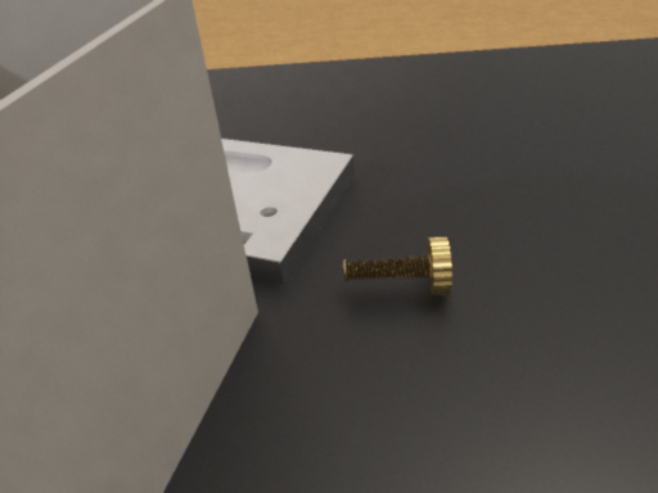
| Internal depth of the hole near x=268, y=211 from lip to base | 0.4 centimetres |
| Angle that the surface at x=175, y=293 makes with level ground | 90° |
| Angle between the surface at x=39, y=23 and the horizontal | 90° |
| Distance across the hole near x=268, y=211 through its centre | 1.0 centimetres |
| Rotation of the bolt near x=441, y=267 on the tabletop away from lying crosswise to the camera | 1° |
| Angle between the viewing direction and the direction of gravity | 52° |
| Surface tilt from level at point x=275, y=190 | 0° |
